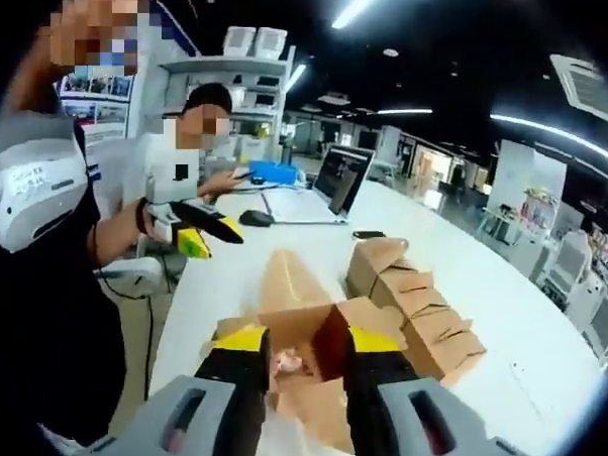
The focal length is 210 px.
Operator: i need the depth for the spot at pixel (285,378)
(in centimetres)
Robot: Roughly 21.9 centimetres.
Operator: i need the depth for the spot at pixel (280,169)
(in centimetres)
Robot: Roughly 112.8 centimetres.
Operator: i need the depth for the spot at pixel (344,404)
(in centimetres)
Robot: Roughly 12.7 centimetres.
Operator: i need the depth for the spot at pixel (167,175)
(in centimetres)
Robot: Roughly 24.9 centimetres.
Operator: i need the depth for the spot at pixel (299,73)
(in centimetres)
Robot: Roughly 362.3 centimetres.
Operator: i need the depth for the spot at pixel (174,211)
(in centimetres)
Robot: Roughly 27.1 centimetres.
